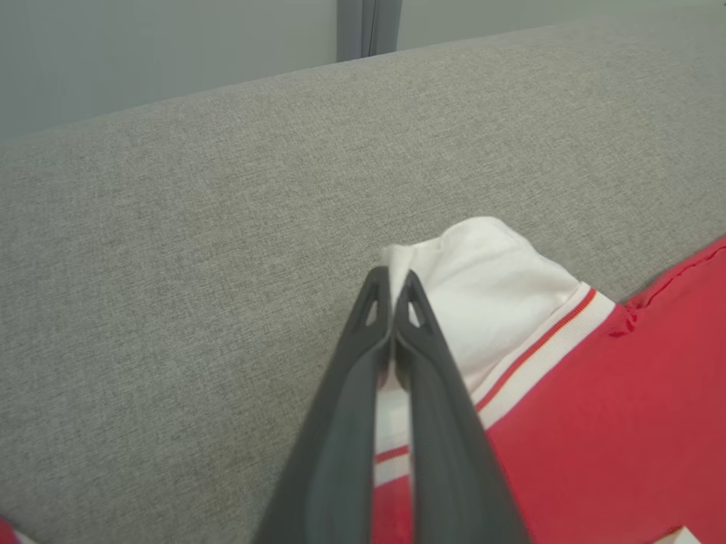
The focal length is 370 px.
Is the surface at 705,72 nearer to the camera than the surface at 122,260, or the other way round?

the surface at 122,260

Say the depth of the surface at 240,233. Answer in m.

0.193 metres

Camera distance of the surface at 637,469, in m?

0.160 metres

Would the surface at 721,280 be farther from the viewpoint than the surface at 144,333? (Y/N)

Y

